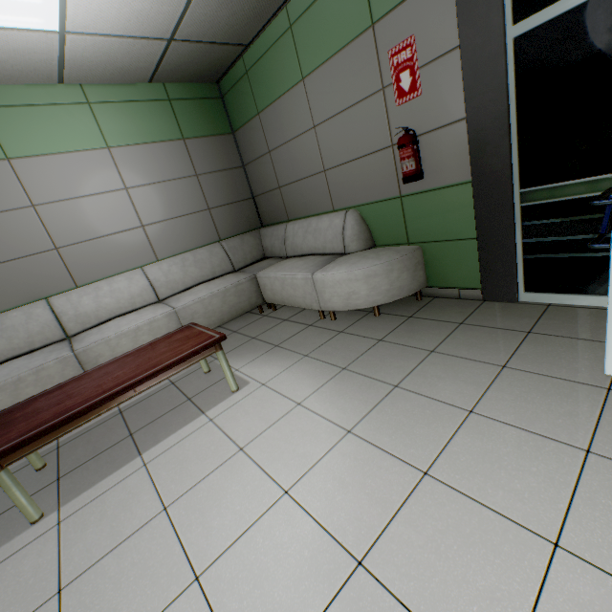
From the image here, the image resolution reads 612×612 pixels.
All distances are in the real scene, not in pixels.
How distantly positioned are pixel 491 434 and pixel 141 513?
1956mm

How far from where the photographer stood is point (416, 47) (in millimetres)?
2551

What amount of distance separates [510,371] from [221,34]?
441 cm

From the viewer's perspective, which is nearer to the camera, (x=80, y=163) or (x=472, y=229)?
(x=472, y=229)

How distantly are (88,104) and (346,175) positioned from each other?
10.6 feet

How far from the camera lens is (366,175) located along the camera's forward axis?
340 centimetres

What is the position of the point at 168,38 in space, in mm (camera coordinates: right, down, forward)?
(-1457, -2839, 3250)

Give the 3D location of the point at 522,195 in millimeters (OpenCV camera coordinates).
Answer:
(1735, -885, 2451)

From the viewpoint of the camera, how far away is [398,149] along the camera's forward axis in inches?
111

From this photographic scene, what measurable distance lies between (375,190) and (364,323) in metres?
1.49

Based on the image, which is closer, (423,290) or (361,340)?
(361,340)

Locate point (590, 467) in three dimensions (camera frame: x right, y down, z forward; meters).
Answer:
(1.21, 0.69, 1.30)

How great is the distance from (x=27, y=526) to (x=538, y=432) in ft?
9.69

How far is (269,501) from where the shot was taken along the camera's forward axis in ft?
5.14

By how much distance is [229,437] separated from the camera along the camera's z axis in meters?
2.11

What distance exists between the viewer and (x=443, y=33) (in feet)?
7.82

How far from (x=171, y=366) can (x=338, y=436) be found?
1.29 meters

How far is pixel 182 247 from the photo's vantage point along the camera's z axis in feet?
14.8

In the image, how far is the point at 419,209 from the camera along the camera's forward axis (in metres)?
3.12

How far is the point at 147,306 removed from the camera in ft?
13.3

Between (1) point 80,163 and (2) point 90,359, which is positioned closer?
(2) point 90,359

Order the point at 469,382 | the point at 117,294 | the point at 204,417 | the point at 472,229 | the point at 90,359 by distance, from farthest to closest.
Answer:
the point at 117,294 → the point at 90,359 → the point at 472,229 → the point at 204,417 → the point at 469,382

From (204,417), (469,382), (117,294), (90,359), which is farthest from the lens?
(117,294)
